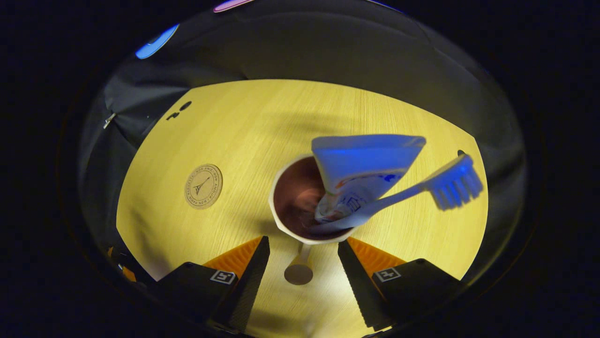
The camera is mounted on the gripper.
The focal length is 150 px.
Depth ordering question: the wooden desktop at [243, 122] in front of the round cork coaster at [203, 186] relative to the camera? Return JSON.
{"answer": false}

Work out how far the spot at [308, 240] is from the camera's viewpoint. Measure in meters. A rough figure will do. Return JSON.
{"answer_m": 0.10}

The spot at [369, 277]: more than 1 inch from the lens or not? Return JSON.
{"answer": true}

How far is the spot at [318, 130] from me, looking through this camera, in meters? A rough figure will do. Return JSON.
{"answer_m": 0.25}

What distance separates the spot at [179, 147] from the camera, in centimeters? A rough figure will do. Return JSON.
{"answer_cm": 27}

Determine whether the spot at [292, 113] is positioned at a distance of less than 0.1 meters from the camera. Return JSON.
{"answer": false}

